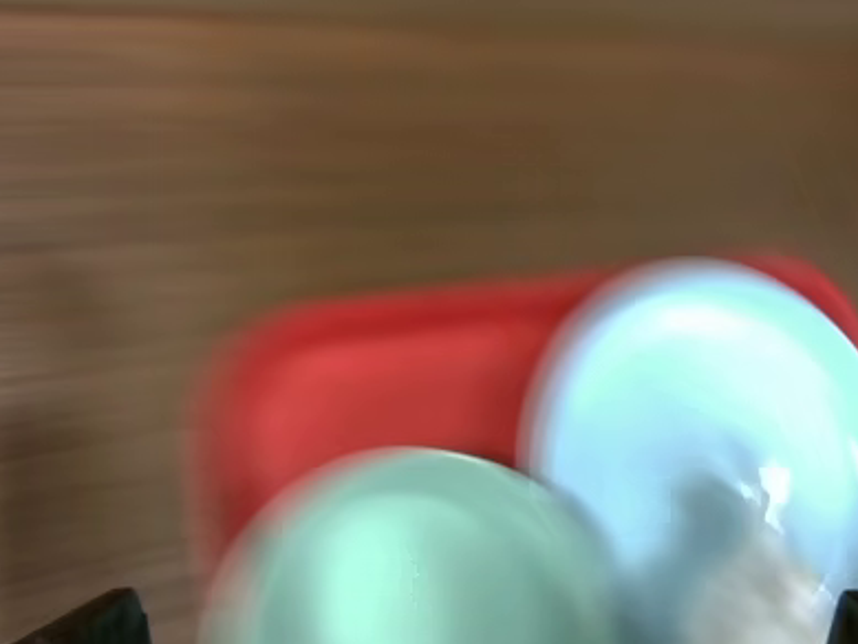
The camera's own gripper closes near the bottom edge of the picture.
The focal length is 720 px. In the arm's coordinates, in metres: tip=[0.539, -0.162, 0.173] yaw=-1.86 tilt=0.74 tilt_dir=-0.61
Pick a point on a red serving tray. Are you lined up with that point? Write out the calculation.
Red serving tray: at (389, 369)
Where the gripper would land if lowered vertically: (354, 575)
Error right in the image ≈ 0.009 m
Error up in the image ≈ 0.077 m
Image right, in the arm's axes = (cos(yaw), sin(yaw)) = (cos(-1.86), sin(-1.86)) = (-0.285, -0.958)
Image up, in the arm's axes = (-sin(yaw), cos(yaw)) = (0.958, -0.285)
Move = error right * image right + error up * image up = 0.009 * (-0.285, -0.958) + 0.077 * (0.958, -0.285) = (0.071, -0.031) m
Goal = tip + move = (0.539, -0.162) + (0.071, -0.031) = (0.610, -0.193) m
Distance to move = sqrt(0.071^2 + (-0.031)^2) = 0.077 m
Lined up (within 0.02 m)? 0.077 >= 0.02, so no
